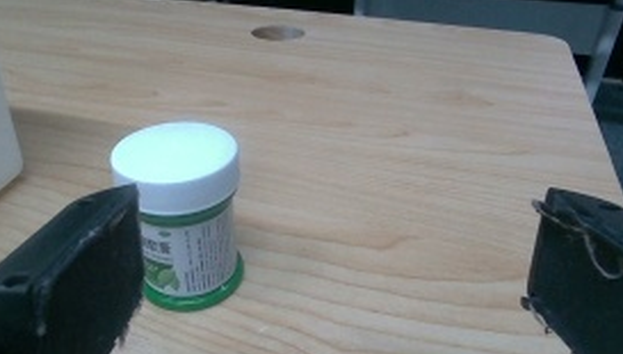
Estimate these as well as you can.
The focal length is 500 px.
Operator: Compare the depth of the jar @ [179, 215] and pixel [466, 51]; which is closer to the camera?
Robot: jar @ [179, 215]
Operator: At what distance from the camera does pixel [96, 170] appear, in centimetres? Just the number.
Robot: 24.7
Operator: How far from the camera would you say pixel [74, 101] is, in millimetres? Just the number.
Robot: 318
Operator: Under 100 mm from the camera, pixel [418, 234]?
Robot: no
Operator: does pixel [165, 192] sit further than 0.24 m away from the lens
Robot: no
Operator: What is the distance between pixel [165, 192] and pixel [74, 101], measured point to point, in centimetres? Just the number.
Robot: 21.4
